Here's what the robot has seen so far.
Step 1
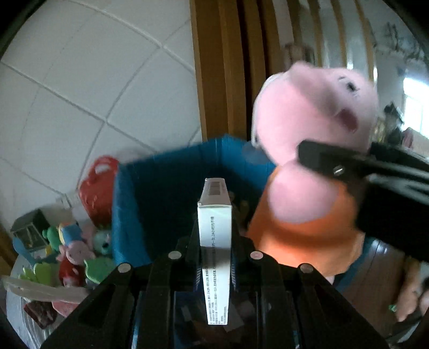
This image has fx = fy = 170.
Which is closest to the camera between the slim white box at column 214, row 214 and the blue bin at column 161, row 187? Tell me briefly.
The slim white box is closer.
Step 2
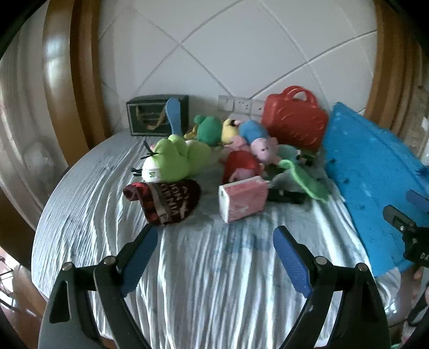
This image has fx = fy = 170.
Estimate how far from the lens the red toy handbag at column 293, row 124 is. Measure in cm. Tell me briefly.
58.4 cm or so.
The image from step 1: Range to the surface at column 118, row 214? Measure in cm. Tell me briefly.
Maybe 24.7 cm.
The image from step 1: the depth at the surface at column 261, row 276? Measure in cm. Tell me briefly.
Its depth is about 6.5 cm.
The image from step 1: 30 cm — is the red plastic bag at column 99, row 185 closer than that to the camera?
No
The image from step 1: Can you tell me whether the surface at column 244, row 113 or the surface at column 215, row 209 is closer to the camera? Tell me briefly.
The surface at column 215, row 209, it seems.
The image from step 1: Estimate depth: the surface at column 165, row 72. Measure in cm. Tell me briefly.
Depth: 57.3 cm.
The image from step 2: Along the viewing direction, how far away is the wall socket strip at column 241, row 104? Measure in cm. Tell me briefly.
70.0 cm from the camera.
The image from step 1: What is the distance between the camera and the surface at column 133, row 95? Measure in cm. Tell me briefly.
I'd say 55.9 cm.
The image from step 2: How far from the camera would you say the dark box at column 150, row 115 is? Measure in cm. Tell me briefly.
It's roughly 62.8 cm from the lens.
